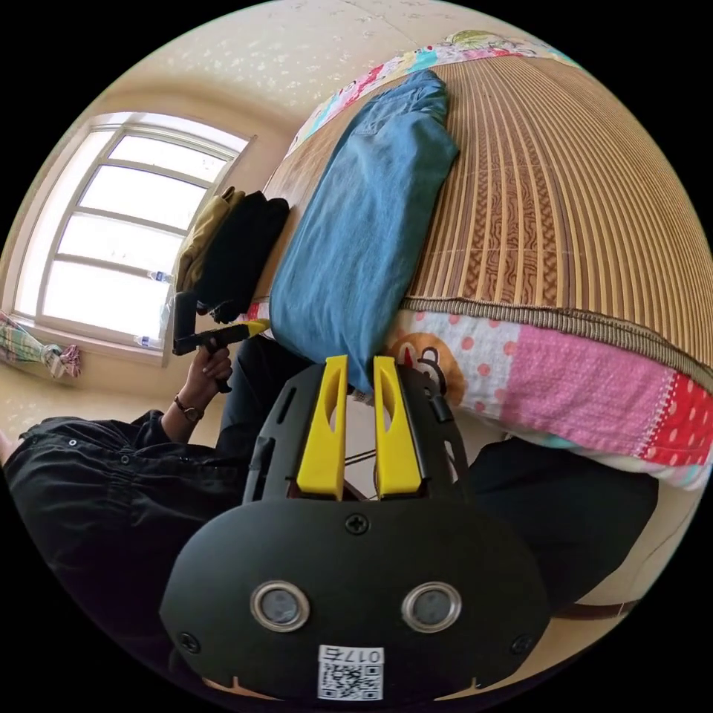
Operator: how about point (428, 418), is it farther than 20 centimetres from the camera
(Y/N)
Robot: N
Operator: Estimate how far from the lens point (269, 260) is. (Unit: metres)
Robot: 0.488 metres, roughly.
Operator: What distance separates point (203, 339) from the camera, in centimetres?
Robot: About 32.1 centimetres from the camera.
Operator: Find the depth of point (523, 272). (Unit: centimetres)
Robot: 10.7 centimetres, roughly.
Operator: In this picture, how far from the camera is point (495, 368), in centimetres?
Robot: Its depth is about 12.5 centimetres.
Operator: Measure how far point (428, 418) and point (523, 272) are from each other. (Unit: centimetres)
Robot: They're about 12.1 centimetres apart.
